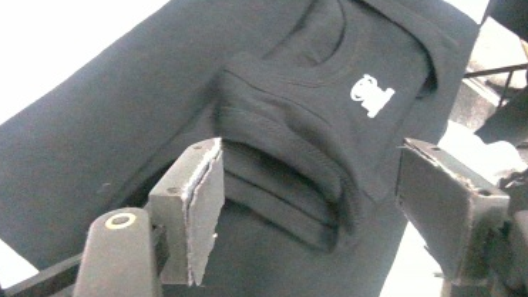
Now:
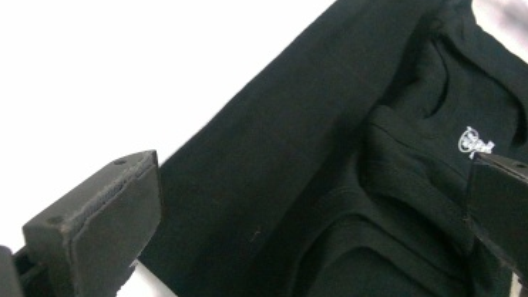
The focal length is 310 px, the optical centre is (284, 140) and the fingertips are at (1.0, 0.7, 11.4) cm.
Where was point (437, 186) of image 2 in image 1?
[295, 131]
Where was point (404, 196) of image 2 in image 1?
[256, 141]
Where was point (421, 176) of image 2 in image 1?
[277, 121]
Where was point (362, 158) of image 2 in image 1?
[217, 106]
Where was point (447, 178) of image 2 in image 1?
[308, 123]
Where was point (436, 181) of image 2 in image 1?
[293, 125]
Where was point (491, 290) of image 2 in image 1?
[354, 233]
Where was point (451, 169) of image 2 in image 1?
[313, 114]
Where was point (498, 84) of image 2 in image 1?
[403, 29]
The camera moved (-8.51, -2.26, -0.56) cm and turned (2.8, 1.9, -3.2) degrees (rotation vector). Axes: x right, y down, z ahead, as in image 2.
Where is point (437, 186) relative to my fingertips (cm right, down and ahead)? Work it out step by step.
In image 1: (295, 131)
Lens distortion: small
Without the rotation = (295, 131) rotated by (-2.8, -1.9, 3.2) degrees = (285, 146)
Shift in x = 285 − 437 = -152 px
Pixels from centre = 285 − 284 = 1 px
Depth = (focal length × move right − pixels from centre × move ahead) ÷ shift = (310 × (-8.51) − 1 × (-0.56)) ÷ (-152) = (-2638.1 − (-0.56)) ÷ (-152) = -2637.54 ÷ (-152) = 17.4 cm
Right of the camera = (x − centre x) × depth ÷ focal length = (437 − 284) × 17.4 ÷ 310 = 8.6 cm
Down from the camera = (y − centre y) × depth ÷ focal length = (186 − 140) × 17.4 ÷ 310 = 2.6 cm
Offset = (right, down, depth) − fingertips = (8.6, 2.6, 17.4) − (1.0, 0.7, 11.4) = (7.6, 1.9, 6.0) cm
Between the fingers? no
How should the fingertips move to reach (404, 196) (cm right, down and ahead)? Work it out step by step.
In image 1: (256, 141)
Lens distortion: small
Without the rotation = (256, 141) rotated by (-2.8, -1.9, 3.2) degrees = (245, 154)
Shift in x = 245 − 404 = -159 px
Pixels from centre = 245 − 284 = -39 px
Depth = (focal length × move right − pixels from centre × move ahead) ÷ shift = (310 × (-8.51) − (-39) × (-0.56)) ÷ (-159) = (-2638.1 − 21.84) ÷ (-159) = -2659.94 ÷ (-159) = 16.7 cm
Right of the camera = (x − centre x) × depth ÷ focal length = (404 − 284) × 16.7 ÷ 310 = 6.5 cm
Down from the camera = (y − centre y) × depth ÷ focal length = (196 − 140) × 16.7 ÷ 310 = 3.0 cm
Offset = (right, down, depth) − fingertips = (6.5, 3.0, 16.7) − (1.0, 0.7, 11.4) = (5.5, 2.3, 5.3) cm
Between the fingers? no
